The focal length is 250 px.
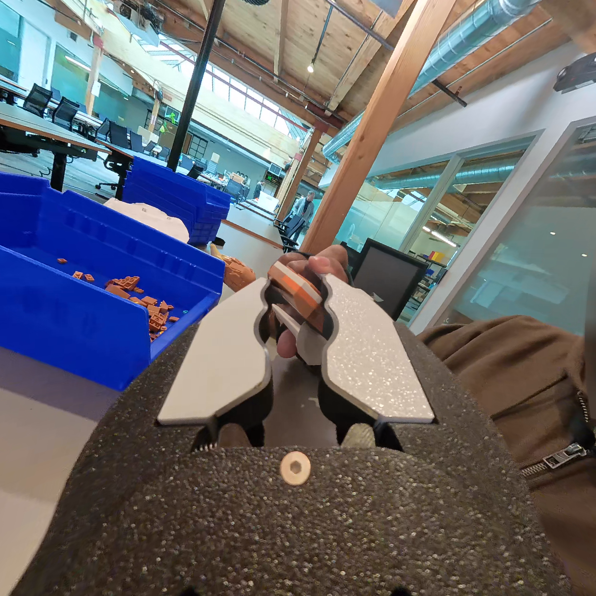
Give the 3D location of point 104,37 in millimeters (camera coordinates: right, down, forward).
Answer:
(-3542, -4775, 4576)

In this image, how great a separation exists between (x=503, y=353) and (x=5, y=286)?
535mm

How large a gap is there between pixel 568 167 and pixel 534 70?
121.0cm

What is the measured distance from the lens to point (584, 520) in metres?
0.205

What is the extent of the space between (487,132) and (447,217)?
1445 millimetres

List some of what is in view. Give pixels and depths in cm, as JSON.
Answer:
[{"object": "blue bin", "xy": [97, 322], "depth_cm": 20.5}, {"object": "brown brick model", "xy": [300, 294], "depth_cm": 13.0}, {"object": "grey table", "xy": [38, 419], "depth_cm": 19.0}, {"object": "black monitor", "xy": [387, 277], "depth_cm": 97.6}]

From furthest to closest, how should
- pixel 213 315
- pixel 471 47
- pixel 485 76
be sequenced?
pixel 485 76
pixel 471 47
pixel 213 315

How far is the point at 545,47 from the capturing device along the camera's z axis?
7.178ft

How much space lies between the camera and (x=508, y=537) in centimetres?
4.4

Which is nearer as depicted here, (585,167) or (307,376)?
(307,376)

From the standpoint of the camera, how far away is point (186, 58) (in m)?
4.842

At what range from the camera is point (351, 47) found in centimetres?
364.7

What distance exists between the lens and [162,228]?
660mm

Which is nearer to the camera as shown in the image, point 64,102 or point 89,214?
point 89,214

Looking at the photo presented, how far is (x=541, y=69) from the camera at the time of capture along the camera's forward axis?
2.158 meters

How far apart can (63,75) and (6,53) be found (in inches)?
27.98

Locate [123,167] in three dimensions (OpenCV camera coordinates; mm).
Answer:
(-2469, -1841, 3536)

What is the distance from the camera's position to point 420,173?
410.2 centimetres
